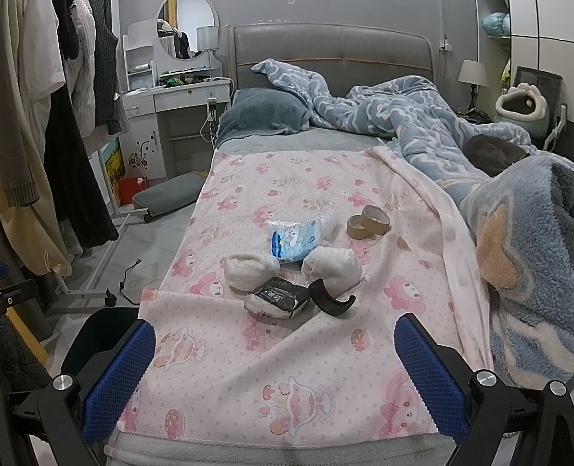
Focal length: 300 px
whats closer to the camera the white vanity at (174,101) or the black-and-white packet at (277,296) The black-and-white packet
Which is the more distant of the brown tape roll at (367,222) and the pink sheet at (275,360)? The brown tape roll
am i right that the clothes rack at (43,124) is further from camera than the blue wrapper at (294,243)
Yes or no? Yes
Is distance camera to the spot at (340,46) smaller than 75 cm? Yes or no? No
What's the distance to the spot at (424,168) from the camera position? About 22.3 in
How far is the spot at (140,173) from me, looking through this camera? About 69.7 in
